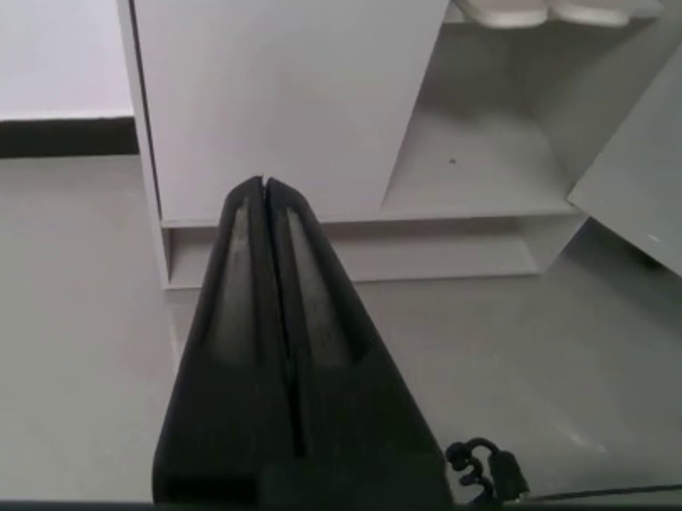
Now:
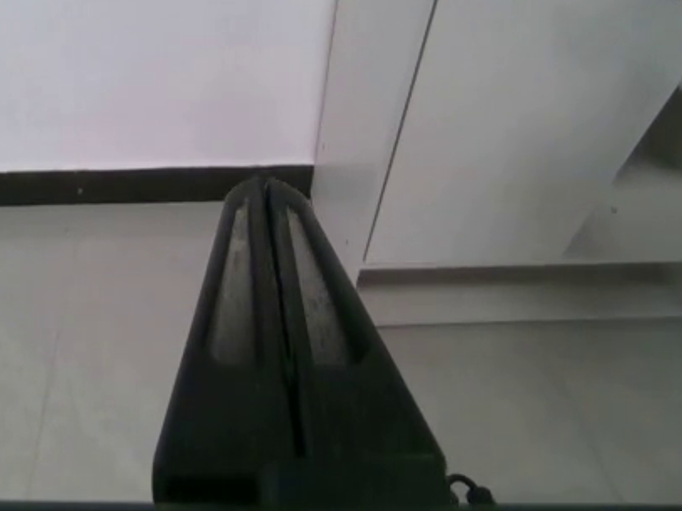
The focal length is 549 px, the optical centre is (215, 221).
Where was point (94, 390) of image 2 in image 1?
out of view
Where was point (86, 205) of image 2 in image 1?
out of view
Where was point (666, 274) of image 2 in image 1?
[522, 229]
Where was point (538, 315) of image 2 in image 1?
[379, 272]
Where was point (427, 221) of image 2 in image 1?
[207, 173]
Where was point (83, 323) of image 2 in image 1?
out of view
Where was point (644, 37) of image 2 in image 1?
out of view
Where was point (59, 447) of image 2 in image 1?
out of view
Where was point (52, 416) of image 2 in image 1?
out of view
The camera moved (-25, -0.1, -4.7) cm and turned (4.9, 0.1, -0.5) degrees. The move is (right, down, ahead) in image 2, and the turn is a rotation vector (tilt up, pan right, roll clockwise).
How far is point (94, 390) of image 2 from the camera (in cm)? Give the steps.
Match in image 1: out of view, so can't triangulate
Depth by eye ≈ 71.6 cm
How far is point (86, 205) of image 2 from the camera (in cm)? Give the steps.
Match in image 1: out of view, so can't triangulate
Depth by eye ≈ 91.9 cm
